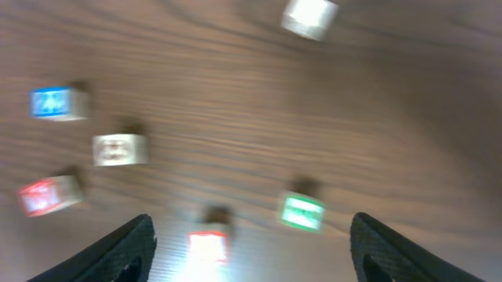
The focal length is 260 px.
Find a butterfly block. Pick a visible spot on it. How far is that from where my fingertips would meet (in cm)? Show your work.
Where the fingertips would meet: at (248, 233), depth ≈ 9.5 cm
Butterfly block: at (51, 194), depth ≈ 24.8 cm
Forward = object depth - fingertip depth = 24.8 - 9.5 = 15.3 cm
Right of the fingertips ≈ -19.4 cm
Down from the fingertips ≈ 1.9 cm
Total distance = √(forward² + right² + down²) = √(15.3² + (-19.4)² + 1.9²) = 24.8 cm
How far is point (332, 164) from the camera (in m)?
0.276
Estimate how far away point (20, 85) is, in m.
0.288
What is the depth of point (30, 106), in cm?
28.6
